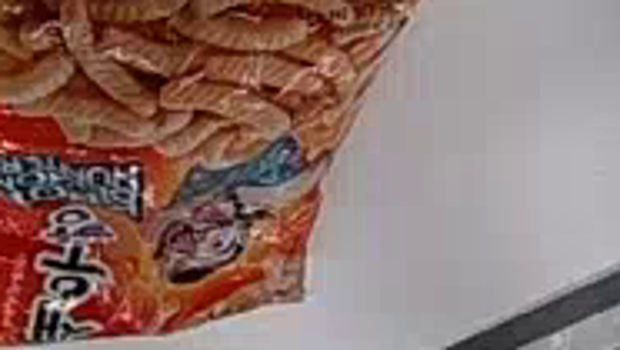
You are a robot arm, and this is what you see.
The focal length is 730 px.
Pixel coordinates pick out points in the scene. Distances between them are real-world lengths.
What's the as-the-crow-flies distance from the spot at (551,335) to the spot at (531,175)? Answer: Estimated: 2.749 m.
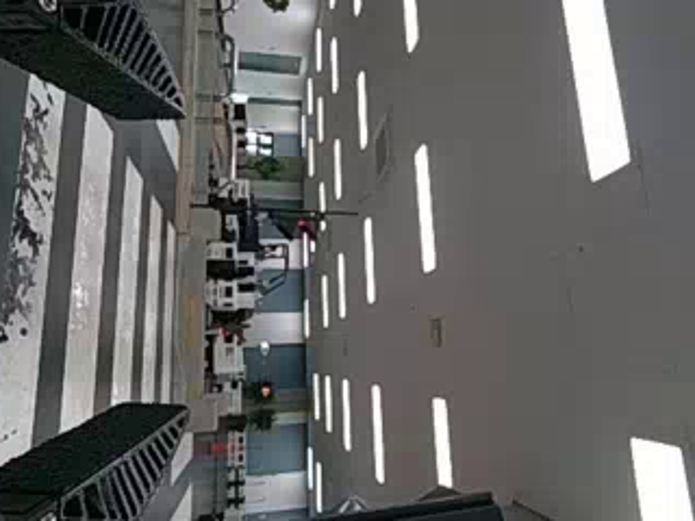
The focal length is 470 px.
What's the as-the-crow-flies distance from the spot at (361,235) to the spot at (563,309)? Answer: Estimated: 5.083 m.
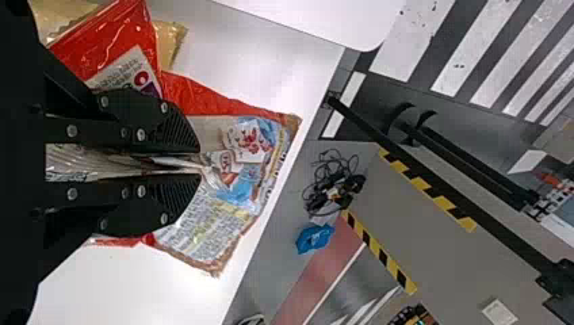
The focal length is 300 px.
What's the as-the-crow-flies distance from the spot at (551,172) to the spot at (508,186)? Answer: Estimated: 9.420 m.
